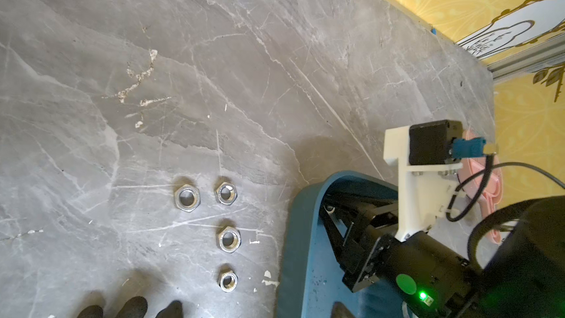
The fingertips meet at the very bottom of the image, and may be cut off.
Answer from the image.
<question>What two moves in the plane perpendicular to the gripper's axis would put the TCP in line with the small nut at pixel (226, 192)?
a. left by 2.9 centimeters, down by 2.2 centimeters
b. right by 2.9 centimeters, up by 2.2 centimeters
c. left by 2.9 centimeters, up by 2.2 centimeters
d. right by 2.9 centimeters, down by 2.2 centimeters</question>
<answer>a.</answer>
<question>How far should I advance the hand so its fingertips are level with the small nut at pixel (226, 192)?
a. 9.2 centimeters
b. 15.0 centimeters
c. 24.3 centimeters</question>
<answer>b.</answer>
